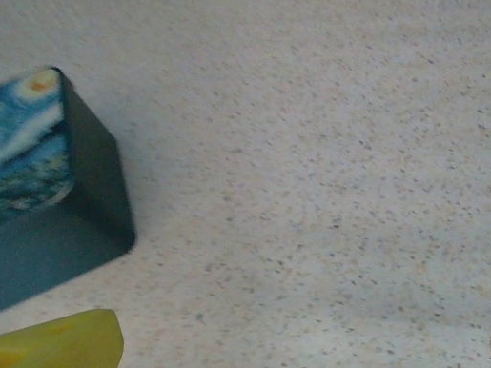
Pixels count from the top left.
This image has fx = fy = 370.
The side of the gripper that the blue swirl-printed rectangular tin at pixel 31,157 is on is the left.
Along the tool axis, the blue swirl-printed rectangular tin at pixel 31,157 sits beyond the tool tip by 13.3 cm.
